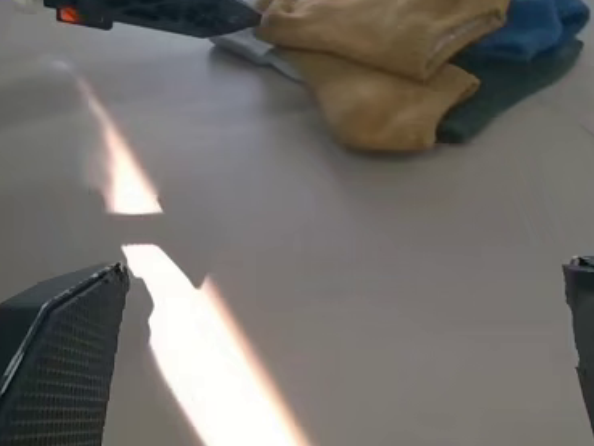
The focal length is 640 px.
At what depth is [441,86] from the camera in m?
0.361

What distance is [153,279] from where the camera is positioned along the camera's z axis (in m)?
0.280

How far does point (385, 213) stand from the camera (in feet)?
1.005

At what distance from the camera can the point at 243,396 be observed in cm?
23.0

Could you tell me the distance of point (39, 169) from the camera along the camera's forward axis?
351 millimetres

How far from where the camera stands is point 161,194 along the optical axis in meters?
0.329

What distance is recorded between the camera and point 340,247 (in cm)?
28.9

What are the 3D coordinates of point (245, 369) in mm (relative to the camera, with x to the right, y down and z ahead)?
(-20, 55, 239)

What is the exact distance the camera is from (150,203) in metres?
0.322

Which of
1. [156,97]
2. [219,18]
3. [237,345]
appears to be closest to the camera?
[237,345]

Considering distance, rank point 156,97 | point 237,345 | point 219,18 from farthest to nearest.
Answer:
point 156,97
point 219,18
point 237,345

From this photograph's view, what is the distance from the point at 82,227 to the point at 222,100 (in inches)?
5.34

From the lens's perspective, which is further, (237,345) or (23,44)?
(23,44)

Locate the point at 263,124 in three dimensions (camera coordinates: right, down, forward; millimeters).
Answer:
(-20, -59, 377)

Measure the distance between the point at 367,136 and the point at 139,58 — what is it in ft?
0.688

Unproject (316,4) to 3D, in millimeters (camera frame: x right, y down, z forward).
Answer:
(12, -145, 419)

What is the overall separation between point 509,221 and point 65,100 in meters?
0.290

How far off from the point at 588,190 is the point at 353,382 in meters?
0.163

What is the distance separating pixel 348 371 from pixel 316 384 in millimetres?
13

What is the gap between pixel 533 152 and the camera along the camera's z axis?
13.35 inches

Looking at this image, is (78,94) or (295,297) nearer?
(295,297)

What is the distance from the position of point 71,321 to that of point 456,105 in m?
0.311

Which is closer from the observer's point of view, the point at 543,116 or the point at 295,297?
the point at 295,297
